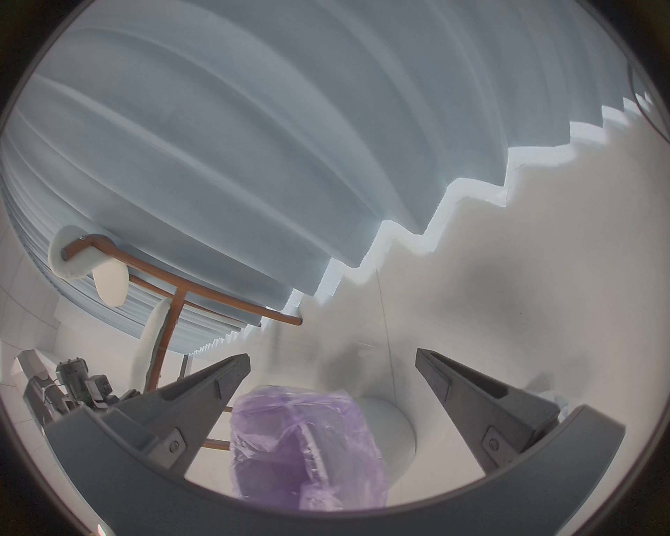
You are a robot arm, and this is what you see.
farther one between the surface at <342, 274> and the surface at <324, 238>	The surface at <342, 274>.
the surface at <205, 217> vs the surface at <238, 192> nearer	The surface at <238, 192>.
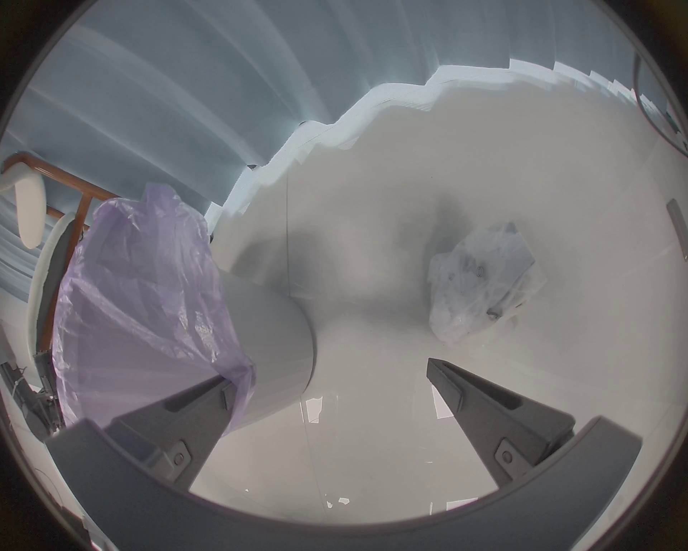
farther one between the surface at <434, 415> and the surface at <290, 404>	The surface at <290, 404>.
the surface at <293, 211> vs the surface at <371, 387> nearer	The surface at <371, 387>.
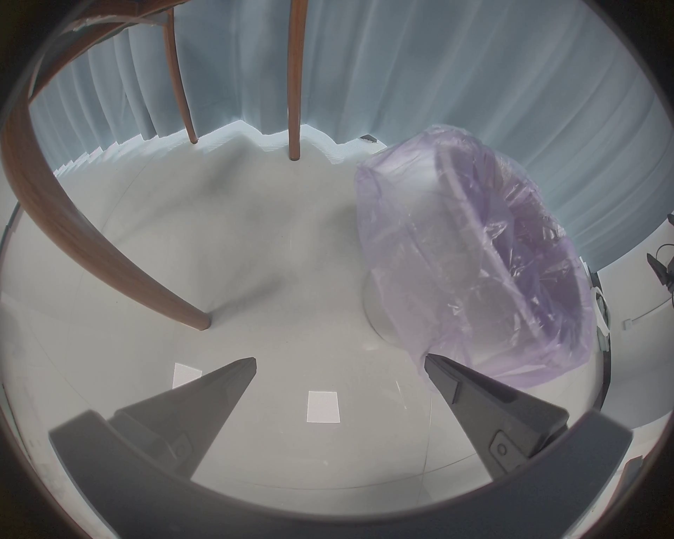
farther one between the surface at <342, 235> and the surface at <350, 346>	The surface at <342, 235>.
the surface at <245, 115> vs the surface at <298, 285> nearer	The surface at <298, 285>.
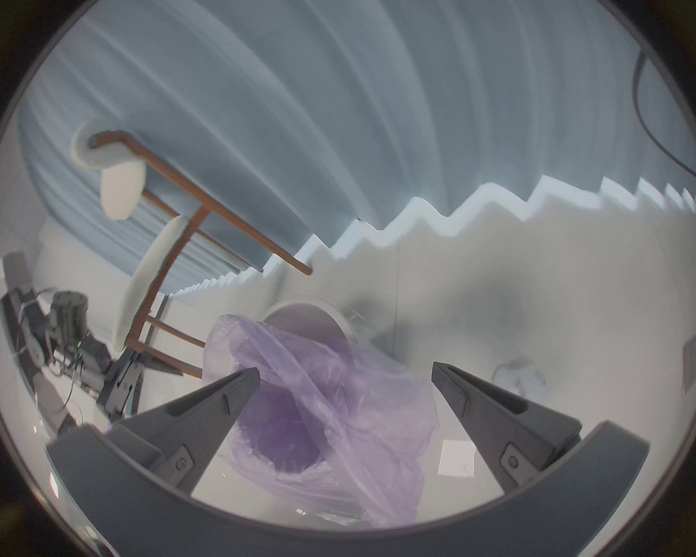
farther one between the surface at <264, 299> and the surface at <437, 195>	The surface at <264, 299>.
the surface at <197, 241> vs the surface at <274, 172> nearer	The surface at <274, 172>.
